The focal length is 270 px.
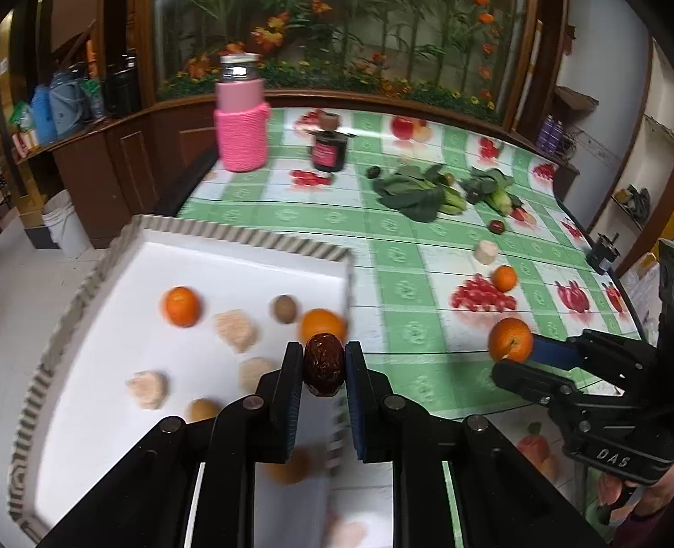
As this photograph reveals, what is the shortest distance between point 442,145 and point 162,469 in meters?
0.620

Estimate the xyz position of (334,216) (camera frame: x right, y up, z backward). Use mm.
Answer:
(-3, 70, -328)

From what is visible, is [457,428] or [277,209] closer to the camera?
[457,428]

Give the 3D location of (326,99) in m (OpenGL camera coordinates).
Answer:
(-0.033, 0.721, -0.970)

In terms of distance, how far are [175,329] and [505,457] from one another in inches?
8.80

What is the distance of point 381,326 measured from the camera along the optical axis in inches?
9.06

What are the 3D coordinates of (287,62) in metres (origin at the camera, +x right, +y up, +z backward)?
(-0.204, 0.931, -0.932)

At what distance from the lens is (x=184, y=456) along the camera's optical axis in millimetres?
54

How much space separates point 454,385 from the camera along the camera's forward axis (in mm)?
198

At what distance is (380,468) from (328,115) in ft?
1.398

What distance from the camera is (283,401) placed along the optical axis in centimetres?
7.8

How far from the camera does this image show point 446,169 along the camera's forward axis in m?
0.487

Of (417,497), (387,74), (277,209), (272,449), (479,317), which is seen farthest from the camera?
(387,74)

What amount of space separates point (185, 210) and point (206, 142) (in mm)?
1015

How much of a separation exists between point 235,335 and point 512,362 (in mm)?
183

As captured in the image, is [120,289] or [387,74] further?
[387,74]

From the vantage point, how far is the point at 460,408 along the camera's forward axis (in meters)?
0.183

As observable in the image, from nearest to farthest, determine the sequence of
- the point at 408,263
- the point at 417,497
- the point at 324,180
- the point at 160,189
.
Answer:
the point at 417,497 → the point at 408,263 → the point at 324,180 → the point at 160,189

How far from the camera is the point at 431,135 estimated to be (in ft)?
1.618

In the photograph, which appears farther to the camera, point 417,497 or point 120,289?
point 120,289

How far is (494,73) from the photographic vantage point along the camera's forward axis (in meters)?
0.960

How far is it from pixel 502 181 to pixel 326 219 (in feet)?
1.144

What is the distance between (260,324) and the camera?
21.0cm
